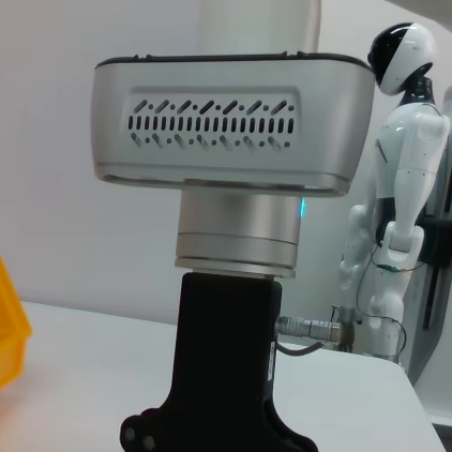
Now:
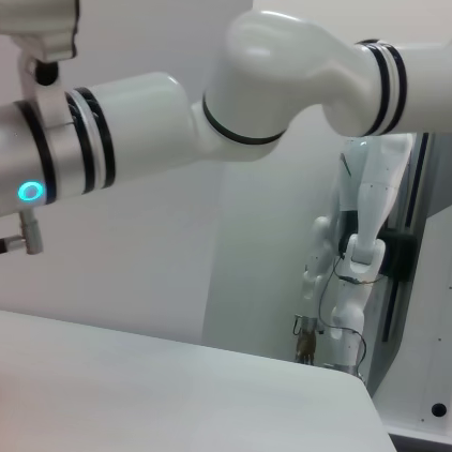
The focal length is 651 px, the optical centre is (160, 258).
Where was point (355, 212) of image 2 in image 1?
[392, 199]
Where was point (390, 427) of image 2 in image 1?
[433, 417]
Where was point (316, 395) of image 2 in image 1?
[355, 382]
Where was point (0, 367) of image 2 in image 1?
[40, 358]
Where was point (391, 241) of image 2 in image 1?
[430, 227]
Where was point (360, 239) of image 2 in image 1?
[398, 226]
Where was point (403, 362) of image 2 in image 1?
[444, 351]
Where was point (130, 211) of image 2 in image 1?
[163, 203]
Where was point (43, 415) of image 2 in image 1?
[83, 403]
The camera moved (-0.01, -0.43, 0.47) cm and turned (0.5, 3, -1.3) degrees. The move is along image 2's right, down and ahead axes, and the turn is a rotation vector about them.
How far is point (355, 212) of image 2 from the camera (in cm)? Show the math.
In image 1: (392, 199)
Lens distortion: small
Without the rotation = (392, 199) rotated by (-0.5, -3, 1.3) degrees = (355, 210)
Shift in y = 210 - 212 = -2 px, too small to triangulate
Estimated depth ≈ 194.2 cm
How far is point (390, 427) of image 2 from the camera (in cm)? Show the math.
In image 1: (433, 417)
Lens distortion: small
Without the rotation = (433, 417) rotated by (-0.5, -3, 1.3) degrees = (391, 425)
Shift in y = 425 - 427 = -2 px, too small to triangulate
Estimated depth ≈ 192.1 cm
